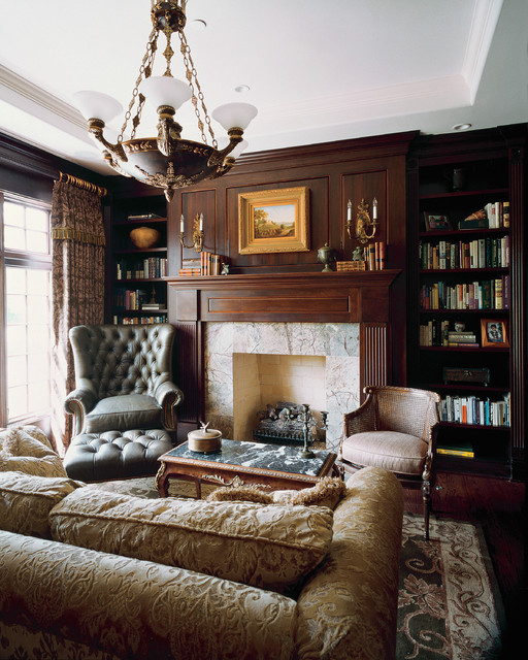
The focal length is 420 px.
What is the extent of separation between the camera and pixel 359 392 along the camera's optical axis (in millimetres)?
3535

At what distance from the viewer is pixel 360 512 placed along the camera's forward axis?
3.61 ft

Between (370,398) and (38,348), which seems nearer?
(370,398)

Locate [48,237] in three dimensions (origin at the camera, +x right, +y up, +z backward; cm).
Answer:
(-204, 87, -399)

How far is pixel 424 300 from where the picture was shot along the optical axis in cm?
356

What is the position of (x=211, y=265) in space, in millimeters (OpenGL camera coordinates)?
(-484, 599, -3912)

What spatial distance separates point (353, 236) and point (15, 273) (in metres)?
2.94

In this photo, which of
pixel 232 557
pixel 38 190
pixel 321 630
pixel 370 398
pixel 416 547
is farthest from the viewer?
pixel 38 190

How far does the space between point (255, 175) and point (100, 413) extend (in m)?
2.46

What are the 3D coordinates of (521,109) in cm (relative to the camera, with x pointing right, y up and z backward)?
(179, 153, -293)

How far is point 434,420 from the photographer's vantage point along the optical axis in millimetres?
2738

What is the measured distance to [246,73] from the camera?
111 inches

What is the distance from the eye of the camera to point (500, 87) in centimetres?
264

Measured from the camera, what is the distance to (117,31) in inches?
93.1

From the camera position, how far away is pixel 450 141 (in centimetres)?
341

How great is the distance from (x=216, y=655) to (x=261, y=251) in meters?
3.37

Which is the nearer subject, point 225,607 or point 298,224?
point 225,607

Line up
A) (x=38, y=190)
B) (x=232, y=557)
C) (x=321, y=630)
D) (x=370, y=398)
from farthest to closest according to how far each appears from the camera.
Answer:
(x=38, y=190), (x=370, y=398), (x=232, y=557), (x=321, y=630)

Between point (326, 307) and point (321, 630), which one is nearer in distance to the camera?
point (321, 630)

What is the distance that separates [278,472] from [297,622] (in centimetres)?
155

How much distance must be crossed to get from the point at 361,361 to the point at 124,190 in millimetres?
3025

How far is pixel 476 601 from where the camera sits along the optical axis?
74.4 inches

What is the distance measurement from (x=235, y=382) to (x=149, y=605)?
323cm
